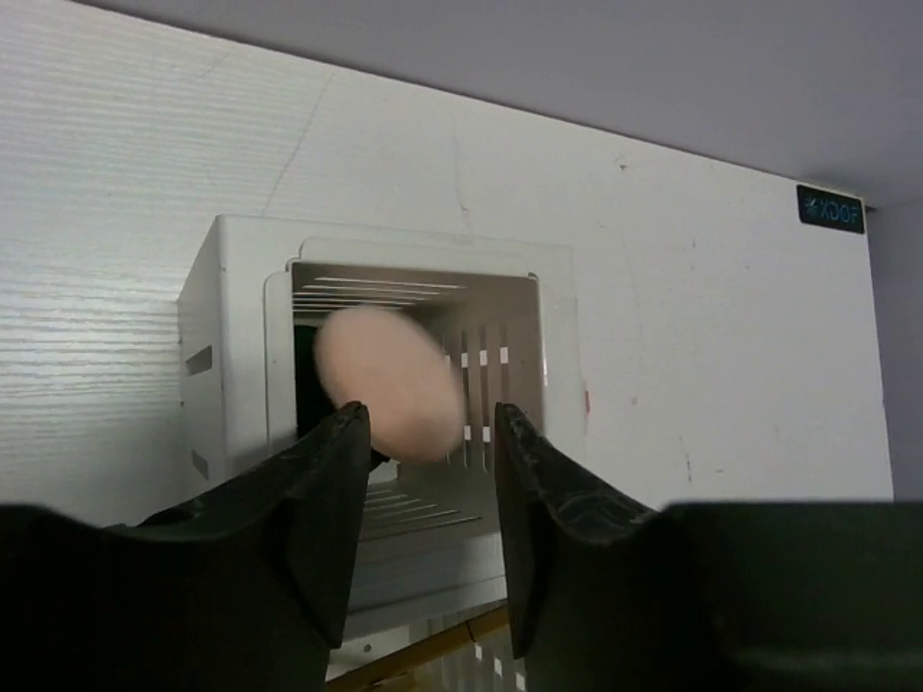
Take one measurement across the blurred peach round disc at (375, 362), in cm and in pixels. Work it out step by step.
Actual size ≈ 6.2 cm
Endpoints: (331, 314), (453, 448)
Size in the image = sqrt((453 - 331)^2 + (448 - 314)^2) = 181 px
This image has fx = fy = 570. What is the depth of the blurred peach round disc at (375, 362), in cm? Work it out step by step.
Depth = focal length * actual size / size in the image = 570 * 6.2 / 181 = 19.5 cm
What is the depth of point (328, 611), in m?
0.100
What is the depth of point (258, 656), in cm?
7.1
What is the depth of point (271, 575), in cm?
7.0
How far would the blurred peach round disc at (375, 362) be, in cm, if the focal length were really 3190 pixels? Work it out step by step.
Depth = focal length * actual size / size in the image = 3190 * 6.2 / 181 = 109.3 cm
